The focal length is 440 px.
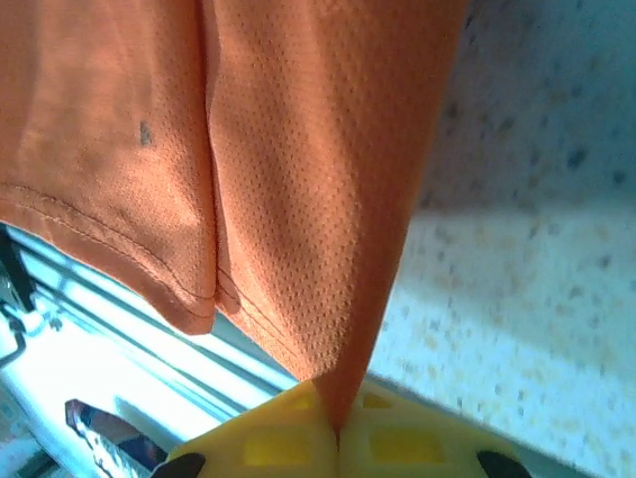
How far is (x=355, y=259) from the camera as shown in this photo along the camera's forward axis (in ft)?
0.258

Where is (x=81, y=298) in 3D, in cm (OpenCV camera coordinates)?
(-14.3, 3.6, 27.0)

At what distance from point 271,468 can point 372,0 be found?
0.068 meters

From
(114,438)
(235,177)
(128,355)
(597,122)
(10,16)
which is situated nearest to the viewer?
(597,122)

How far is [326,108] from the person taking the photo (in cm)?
7.4

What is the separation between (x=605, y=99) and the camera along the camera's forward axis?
6.8 cm

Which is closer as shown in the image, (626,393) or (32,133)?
(626,393)

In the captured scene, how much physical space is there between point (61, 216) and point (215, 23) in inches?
4.29

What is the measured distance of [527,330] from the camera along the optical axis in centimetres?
9.6

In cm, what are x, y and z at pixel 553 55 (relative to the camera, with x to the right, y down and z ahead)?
(3.8, -3.0, 6.9)

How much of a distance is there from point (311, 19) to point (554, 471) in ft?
0.397

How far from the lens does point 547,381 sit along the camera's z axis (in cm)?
9.9

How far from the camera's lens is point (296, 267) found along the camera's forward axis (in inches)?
3.43

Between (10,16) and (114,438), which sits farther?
(114,438)

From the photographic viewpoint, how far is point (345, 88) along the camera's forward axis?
7.1 cm

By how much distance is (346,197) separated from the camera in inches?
3.01

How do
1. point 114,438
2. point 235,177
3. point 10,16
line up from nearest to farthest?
point 235,177
point 10,16
point 114,438

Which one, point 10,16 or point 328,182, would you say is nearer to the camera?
point 328,182

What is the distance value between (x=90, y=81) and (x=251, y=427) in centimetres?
11.3

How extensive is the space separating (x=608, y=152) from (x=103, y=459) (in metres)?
0.370

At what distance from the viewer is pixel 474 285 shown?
0.323 ft

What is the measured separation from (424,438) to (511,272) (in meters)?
0.041

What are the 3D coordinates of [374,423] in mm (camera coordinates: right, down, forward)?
(9, 30, 71)
